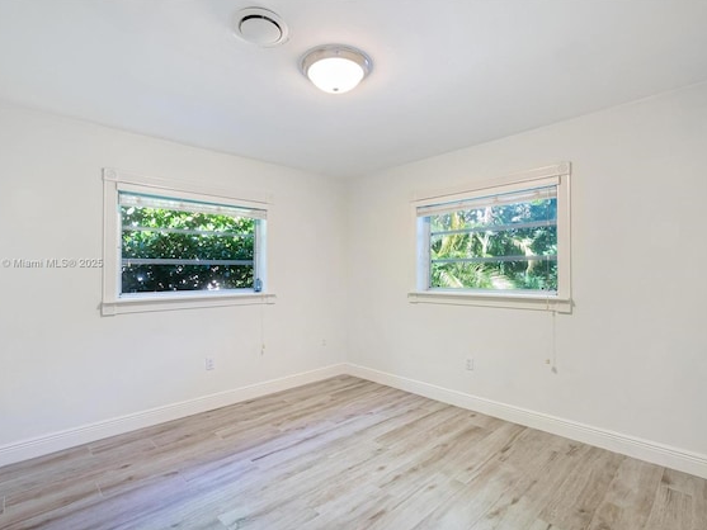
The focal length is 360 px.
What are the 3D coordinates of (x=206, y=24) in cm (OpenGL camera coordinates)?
(-71, 115, -170)

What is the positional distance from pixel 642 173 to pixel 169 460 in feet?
12.7

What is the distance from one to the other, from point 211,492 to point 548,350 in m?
2.66

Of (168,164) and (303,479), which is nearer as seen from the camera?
(303,479)

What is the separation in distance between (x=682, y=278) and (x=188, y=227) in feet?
12.9

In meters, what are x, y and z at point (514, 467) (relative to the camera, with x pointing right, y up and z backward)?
(1.07, -1.35, -2.43)

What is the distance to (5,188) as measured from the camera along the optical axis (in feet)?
8.10

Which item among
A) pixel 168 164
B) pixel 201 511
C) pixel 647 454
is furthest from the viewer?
pixel 168 164

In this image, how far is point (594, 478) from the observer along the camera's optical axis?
90.3 inches

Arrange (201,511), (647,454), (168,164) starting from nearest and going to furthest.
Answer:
(201,511) < (647,454) < (168,164)

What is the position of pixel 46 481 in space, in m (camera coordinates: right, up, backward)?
(-1.95, -1.37, -2.24)

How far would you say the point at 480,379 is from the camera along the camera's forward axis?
337 centimetres

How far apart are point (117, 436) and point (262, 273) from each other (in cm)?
190

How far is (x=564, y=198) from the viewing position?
2894 mm

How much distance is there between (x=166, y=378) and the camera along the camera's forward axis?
317 cm

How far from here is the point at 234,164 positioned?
3659mm

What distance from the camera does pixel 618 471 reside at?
2.38m

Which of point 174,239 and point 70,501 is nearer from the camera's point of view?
point 70,501

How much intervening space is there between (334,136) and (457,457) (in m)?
2.72

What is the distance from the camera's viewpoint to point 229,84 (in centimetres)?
225

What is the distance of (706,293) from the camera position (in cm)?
232

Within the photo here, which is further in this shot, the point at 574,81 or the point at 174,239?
the point at 174,239

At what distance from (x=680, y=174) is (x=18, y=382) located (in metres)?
4.74
